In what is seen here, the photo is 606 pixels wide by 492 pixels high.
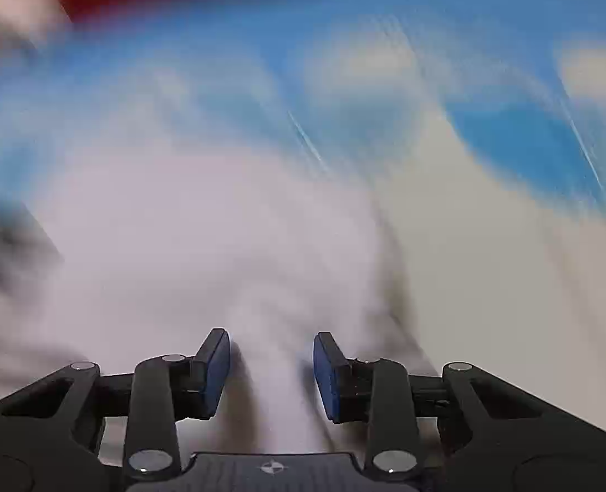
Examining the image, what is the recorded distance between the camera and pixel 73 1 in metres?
0.711

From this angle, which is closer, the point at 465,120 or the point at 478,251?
the point at 478,251

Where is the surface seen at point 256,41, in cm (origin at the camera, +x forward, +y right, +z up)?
(59.7, -6.9, 32.3)

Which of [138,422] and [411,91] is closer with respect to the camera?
[138,422]

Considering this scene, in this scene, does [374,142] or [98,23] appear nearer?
[374,142]

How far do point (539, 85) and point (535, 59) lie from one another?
0.070 metres

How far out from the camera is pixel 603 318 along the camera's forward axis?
0.751ft

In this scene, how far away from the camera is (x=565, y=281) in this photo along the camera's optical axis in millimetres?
253

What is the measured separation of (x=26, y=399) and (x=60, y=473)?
0.032 metres

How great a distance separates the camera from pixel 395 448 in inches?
2.44

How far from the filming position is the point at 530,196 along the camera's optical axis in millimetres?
307

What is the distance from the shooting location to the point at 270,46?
57.4cm

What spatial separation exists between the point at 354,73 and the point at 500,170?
0.233 m

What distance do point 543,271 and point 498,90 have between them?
24.4 centimetres

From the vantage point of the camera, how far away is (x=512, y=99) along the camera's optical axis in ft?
1.289

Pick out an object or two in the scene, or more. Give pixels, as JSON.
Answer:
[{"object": "white garment", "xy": [189, 249]}]

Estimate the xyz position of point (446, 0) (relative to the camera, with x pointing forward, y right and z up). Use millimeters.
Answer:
(593, 252, 419)

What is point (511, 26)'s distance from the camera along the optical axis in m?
0.504
